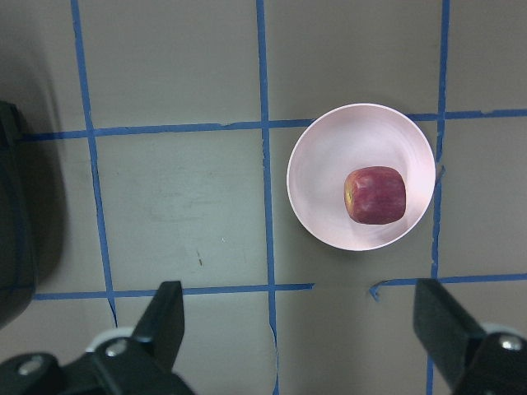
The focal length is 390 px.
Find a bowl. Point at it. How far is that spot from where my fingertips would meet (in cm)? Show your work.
Where the fingertips would meet: pixel (297, 289), depth ≈ 15.9 cm
Bowl: pixel (363, 135), depth ≈ 51.9 cm
Ahead = object depth − fingertip depth = 51.9 − 15.9 = 36.0 cm
Right of the fingertips ≈ 11.4 cm
Down from the fingertips ≈ -12.1 cm
Total distance = √(ahead² + right² + down²) = √(36.0² + 11.4² + (-12.1)²) = 39.7 cm
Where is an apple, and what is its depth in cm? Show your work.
Position in the image: (374, 189)
Opposite edges: (344, 195), (405, 195)
Size in pixels = 405 − 344 = 61 px
Real size ≈ 7.3 cm
Distance = focal length × real size / size in pixels = 390 × 7.3 / 61 = 46.7 cm
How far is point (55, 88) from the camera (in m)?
0.510
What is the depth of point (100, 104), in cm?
51.4
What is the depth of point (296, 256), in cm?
55.4
